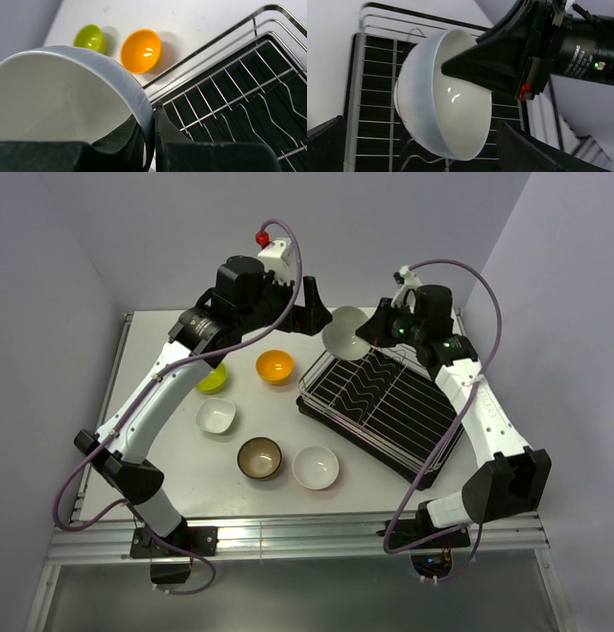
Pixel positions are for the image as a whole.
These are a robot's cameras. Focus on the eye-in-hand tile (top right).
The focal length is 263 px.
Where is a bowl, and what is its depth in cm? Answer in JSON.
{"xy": [445, 99], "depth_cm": 29.0}
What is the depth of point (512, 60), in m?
0.253
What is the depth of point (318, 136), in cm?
11.5
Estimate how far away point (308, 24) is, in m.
0.550
